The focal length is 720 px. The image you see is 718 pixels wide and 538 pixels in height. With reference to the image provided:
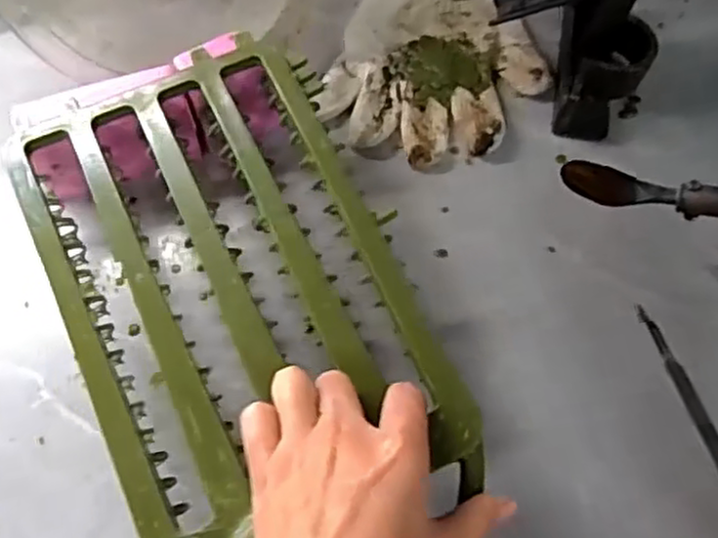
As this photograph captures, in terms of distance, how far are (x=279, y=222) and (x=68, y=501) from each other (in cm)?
20.0

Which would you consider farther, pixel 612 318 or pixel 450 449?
pixel 612 318

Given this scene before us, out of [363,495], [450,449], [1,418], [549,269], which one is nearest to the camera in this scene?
[363,495]

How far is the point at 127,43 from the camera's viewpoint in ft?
1.647

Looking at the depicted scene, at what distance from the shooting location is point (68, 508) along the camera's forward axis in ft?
1.324

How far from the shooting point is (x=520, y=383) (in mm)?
441

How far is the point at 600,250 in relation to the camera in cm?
48.6

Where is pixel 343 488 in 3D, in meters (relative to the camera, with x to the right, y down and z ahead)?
(-0.007, 0.089, 0.294)

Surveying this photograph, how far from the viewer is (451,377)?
37.4 cm

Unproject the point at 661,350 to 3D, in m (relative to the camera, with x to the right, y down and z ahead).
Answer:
(0.186, 0.050, 0.453)

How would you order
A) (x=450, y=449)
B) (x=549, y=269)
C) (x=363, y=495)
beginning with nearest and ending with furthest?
(x=363, y=495)
(x=450, y=449)
(x=549, y=269)

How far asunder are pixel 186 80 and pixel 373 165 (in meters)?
0.144

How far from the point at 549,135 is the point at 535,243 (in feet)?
0.313

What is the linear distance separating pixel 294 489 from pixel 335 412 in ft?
0.139

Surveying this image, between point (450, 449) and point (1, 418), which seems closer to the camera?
point (450, 449)

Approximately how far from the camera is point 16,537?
1.300 ft

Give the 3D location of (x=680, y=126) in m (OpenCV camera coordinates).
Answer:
(0.228, -0.102, 0.521)

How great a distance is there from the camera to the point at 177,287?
1.540ft

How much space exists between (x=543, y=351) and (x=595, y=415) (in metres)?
0.047

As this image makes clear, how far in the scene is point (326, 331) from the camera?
38.5 cm

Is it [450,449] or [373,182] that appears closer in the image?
[450,449]

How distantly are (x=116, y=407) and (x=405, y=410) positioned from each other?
15.1 centimetres

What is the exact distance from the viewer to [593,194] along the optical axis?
375 millimetres
